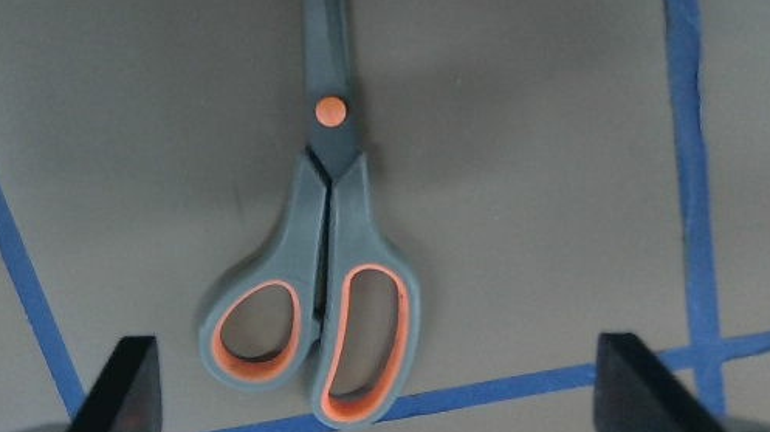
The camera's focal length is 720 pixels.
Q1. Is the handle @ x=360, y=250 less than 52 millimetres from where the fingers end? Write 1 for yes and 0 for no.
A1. 0

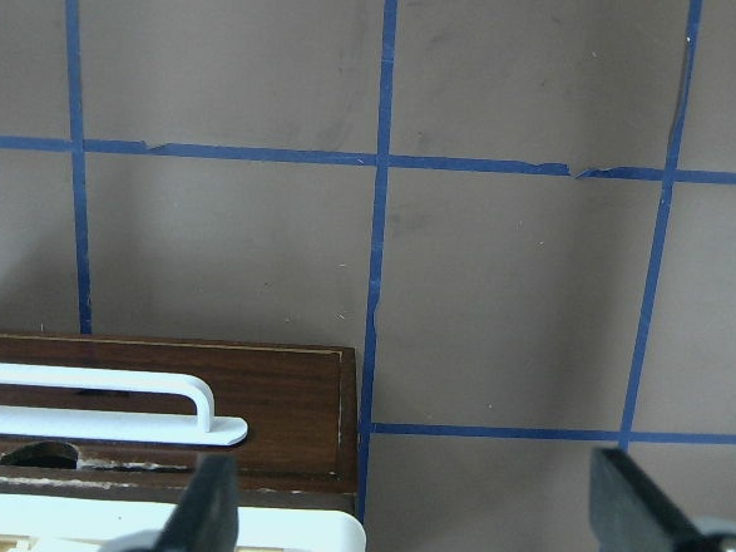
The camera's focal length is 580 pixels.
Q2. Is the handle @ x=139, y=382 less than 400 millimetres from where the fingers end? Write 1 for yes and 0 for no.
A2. 1

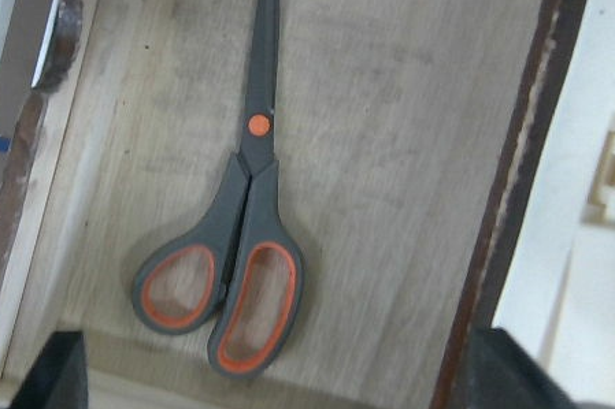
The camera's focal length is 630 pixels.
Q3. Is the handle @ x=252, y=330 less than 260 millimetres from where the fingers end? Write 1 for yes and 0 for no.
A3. 1

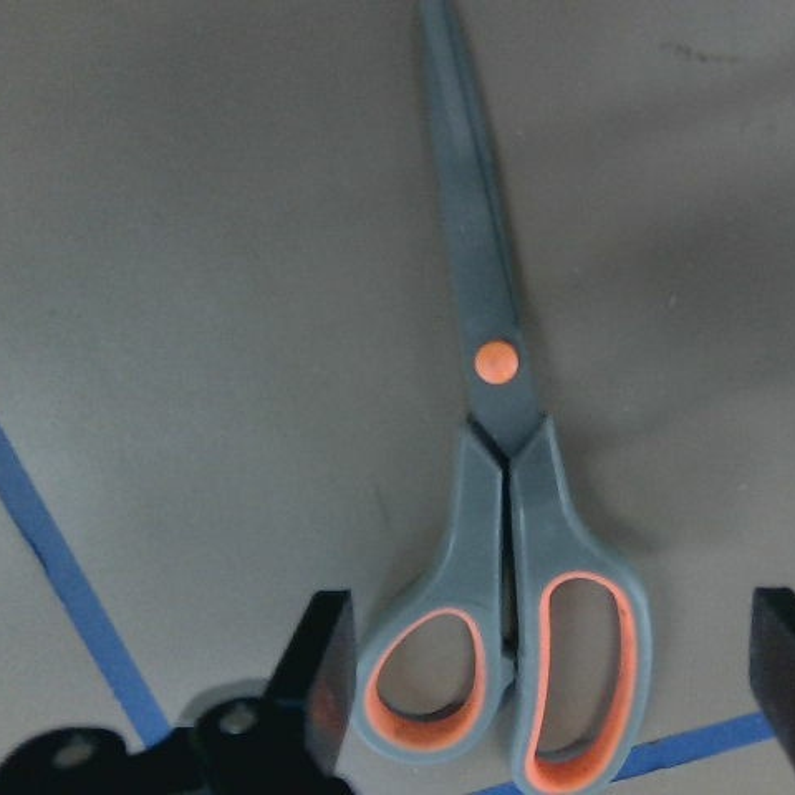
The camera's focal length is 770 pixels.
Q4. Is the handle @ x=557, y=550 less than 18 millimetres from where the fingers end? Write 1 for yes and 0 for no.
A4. 0

